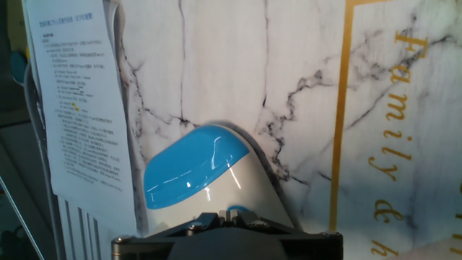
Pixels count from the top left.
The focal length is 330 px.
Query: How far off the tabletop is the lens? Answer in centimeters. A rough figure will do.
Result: 22 cm
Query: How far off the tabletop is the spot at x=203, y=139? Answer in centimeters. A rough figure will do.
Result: 2 cm
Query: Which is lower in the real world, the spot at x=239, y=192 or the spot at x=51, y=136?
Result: the spot at x=51, y=136
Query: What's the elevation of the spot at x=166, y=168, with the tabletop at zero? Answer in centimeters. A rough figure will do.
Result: 3 cm
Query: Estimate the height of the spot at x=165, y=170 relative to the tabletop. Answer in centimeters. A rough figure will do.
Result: 3 cm
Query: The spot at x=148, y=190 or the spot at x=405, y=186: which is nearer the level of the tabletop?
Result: the spot at x=405, y=186
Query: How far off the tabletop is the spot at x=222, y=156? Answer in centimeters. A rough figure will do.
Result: 2 cm
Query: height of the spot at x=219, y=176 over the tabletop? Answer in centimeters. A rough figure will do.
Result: 3 cm
